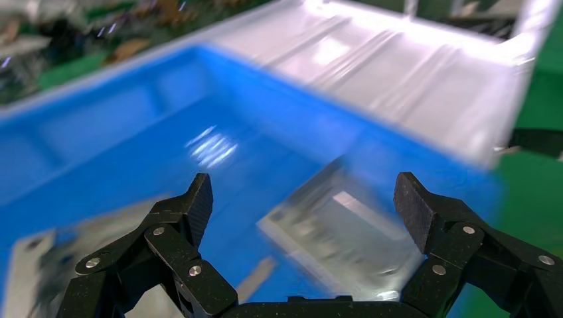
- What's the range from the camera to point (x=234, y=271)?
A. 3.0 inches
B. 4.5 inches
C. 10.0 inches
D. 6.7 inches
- C.
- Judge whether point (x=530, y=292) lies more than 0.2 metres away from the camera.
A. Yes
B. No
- B.
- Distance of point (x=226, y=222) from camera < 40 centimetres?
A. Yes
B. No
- A.
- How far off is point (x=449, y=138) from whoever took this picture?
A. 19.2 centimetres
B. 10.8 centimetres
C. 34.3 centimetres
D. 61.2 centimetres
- C.
